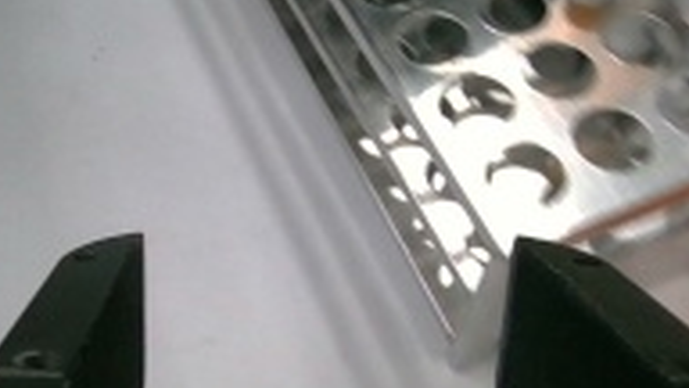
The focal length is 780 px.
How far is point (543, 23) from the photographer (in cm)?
21.7

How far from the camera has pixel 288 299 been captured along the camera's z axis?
251 mm

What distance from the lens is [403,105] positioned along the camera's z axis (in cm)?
20.3

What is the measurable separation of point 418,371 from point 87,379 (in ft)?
0.577

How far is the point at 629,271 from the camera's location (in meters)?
0.232

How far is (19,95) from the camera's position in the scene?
29.4 cm

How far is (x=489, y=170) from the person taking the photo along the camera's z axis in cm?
19.2

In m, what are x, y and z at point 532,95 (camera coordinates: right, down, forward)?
(0.046, -0.024, 0.201)

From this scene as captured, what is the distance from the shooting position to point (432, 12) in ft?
0.709

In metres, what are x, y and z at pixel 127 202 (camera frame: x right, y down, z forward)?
(-0.077, 0.003, 0.270)

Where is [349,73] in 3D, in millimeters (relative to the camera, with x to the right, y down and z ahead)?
(1, -36, 241)

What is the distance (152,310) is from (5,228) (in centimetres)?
6.4

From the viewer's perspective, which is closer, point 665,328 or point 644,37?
point 665,328

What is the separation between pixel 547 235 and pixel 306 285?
9.5 centimetres

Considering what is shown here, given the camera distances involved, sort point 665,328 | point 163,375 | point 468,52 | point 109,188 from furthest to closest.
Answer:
point 109,188, point 163,375, point 468,52, point 665,328

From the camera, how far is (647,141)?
0.642ft

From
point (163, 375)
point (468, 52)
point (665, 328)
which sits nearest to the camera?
point (665, 328)

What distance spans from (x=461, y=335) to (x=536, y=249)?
123 mm

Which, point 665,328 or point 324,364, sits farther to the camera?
point 324,364

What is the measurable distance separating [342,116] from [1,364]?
210 millimetres

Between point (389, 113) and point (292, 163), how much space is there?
64 millimetres

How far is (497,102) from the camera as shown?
0.662 feet

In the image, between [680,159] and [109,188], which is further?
[109,188]
